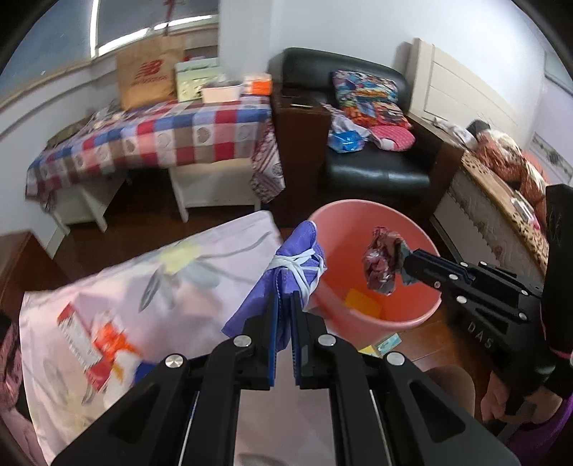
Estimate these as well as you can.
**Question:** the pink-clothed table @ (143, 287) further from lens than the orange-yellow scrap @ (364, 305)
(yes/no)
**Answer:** No.

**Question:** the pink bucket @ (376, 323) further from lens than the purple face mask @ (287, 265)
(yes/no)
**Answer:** Yes.

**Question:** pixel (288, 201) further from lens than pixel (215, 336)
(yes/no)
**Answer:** Yes.

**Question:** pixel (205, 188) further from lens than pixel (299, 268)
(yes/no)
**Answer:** Yes.

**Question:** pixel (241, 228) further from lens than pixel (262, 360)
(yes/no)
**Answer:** Yes.

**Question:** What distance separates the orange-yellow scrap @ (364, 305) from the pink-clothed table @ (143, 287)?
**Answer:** 39.2 centimeters.

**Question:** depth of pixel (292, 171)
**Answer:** 78.2 centimeters.

